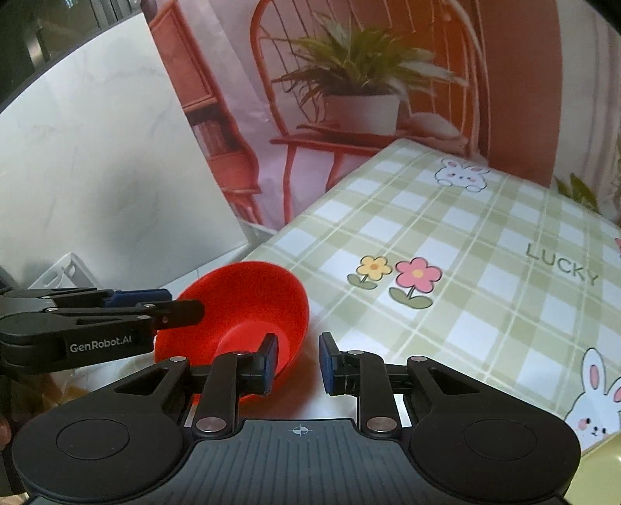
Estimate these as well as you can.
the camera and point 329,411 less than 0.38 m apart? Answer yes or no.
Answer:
Yes.
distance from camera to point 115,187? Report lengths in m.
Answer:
0.816 m.
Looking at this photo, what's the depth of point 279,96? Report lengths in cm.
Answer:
50.2 cm.
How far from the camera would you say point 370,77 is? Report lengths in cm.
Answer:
37.6 cm.
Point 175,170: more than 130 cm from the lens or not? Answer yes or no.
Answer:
No.
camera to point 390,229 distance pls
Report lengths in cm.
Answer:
28.5 cm.
